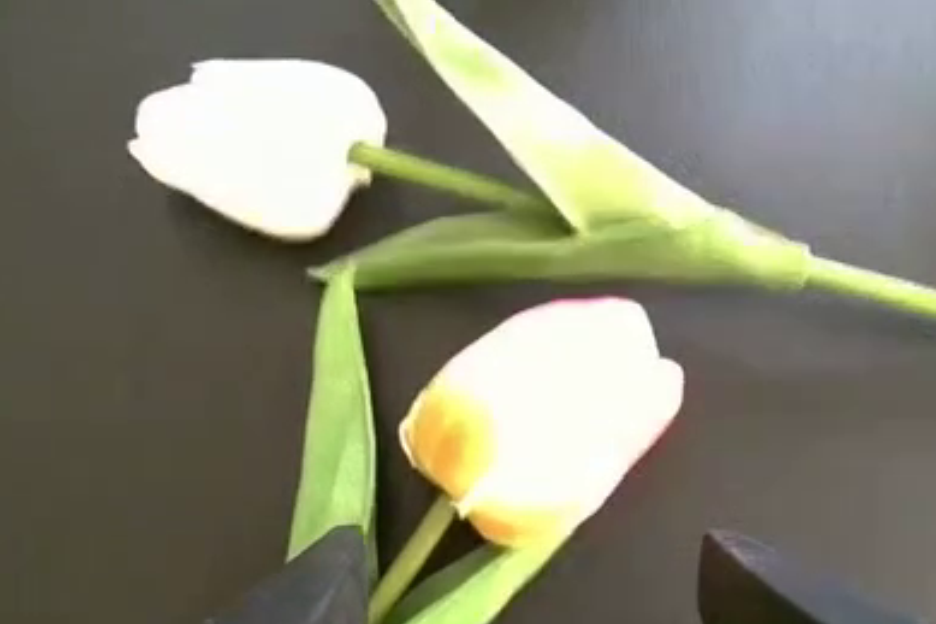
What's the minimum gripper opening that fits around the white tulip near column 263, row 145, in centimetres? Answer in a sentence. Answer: The white tulip near column 263, row 145 is roughly 4.4cm across.
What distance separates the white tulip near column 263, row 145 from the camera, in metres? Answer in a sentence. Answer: From the lens, the white tulip near column 263, row 145 is about 0.147m away.
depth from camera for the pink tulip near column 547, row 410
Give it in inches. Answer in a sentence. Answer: Measured from the camera, the pink tulip near column 547, row 410 is 5.0in away.
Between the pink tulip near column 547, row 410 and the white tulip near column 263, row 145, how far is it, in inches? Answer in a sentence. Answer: Measured in 3D, the distance from the white tulip near column 263, row 145 to the pink tulip near column 547, row 410 is 3.0in.
